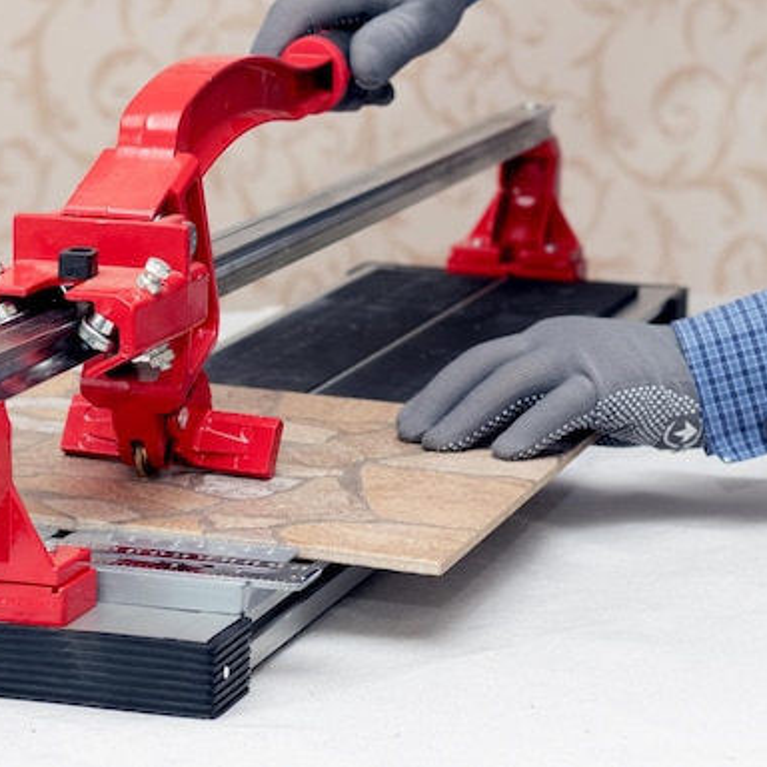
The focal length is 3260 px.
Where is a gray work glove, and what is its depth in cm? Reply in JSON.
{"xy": [562, 392], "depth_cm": 190.1}
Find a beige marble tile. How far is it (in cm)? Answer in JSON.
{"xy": [290, 508], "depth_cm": 178.3}
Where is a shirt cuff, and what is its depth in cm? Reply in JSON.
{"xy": [758, 374], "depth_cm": 194.3}
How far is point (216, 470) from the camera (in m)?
1.850
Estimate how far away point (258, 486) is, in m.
1.828
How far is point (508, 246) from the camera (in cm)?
256.9
